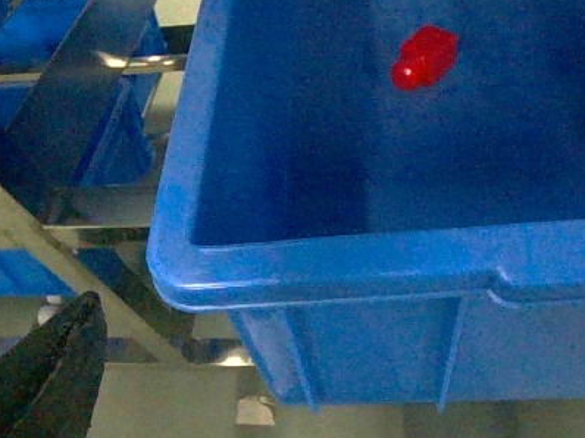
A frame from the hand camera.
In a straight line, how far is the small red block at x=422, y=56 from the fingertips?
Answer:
42.4 cm.
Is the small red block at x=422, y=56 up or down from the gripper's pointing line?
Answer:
Down.
